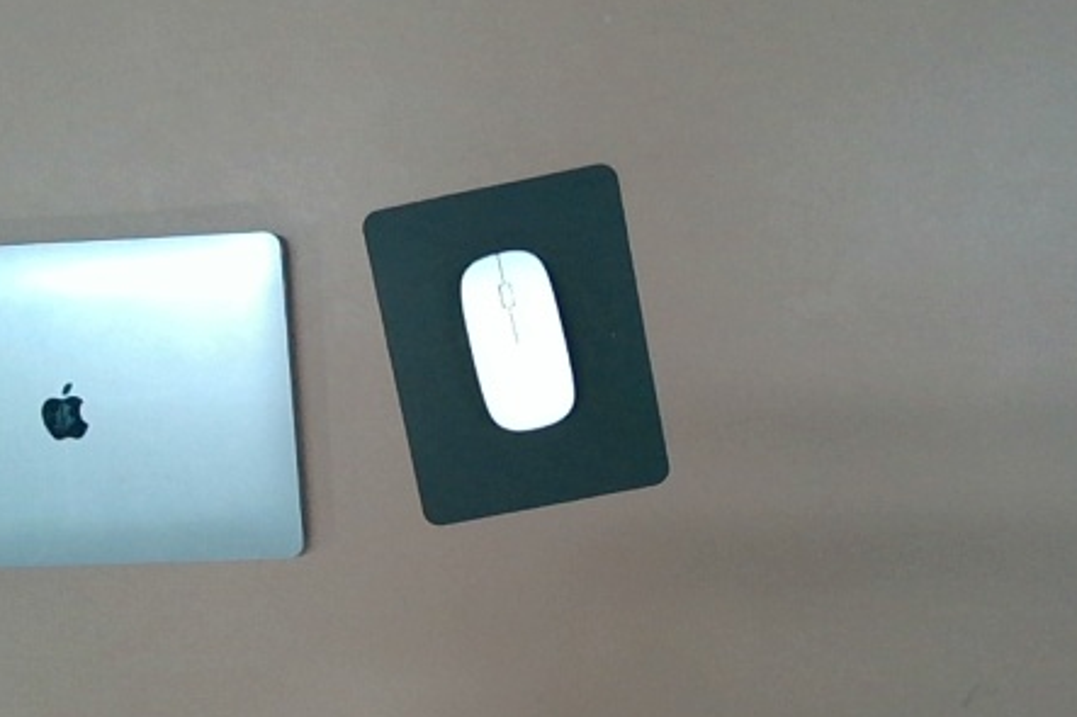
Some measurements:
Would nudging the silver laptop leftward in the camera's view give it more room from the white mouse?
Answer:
Yes
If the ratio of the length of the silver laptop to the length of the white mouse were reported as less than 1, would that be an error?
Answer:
Yes
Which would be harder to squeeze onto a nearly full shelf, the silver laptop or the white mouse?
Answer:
The silver laptop
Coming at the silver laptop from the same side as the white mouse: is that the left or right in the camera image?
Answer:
Right
